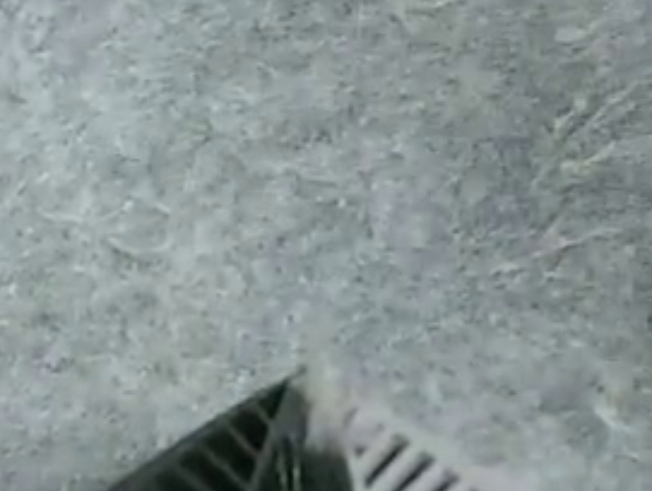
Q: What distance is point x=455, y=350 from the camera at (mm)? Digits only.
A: 201
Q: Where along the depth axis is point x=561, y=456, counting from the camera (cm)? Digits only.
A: 18.5
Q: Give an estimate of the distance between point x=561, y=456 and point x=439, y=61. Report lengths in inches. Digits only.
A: 3.7
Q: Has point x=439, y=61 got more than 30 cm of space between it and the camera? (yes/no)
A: no
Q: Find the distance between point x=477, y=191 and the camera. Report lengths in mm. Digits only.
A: 218
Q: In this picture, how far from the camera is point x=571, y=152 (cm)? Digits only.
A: 21.6
